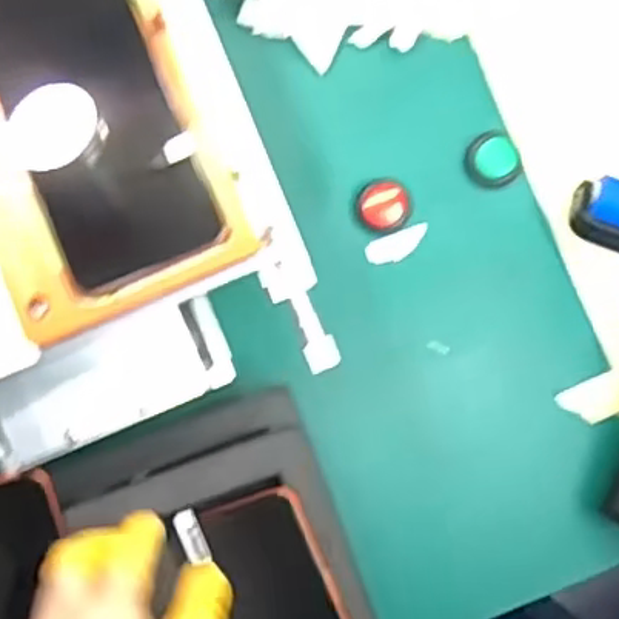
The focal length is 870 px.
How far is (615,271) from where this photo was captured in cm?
57.0

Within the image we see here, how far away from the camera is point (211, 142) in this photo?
0.400 metres

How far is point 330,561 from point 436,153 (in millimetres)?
242

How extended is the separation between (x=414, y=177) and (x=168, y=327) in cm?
18.5

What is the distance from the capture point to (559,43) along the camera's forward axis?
54.6 cm

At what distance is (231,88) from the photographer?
15.99 inches

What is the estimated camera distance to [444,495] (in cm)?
52.1

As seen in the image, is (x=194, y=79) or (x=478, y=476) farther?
(x=478, y=476)

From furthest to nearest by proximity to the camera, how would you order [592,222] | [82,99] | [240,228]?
[82,99], [592,222], [240,228]

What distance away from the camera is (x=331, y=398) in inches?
20.31

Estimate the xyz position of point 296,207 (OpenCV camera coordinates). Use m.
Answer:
(-0.008, -0.060, 0.519)

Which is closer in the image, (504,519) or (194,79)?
(194,79)

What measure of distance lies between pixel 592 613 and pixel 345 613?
0.576m

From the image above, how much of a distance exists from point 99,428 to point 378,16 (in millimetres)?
282

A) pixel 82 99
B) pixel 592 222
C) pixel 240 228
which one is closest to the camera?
pixel 240 228

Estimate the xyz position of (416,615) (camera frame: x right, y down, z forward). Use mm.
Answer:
(61, 177, 505)

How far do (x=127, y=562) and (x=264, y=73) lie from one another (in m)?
0.296

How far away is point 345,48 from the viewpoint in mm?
519

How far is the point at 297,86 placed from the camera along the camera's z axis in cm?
52.0

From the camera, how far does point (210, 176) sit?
0.385 m

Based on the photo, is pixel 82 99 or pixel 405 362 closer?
pixel 405 362

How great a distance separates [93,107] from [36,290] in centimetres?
30.5

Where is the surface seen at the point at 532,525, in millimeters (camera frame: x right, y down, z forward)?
(129, 127, 521)
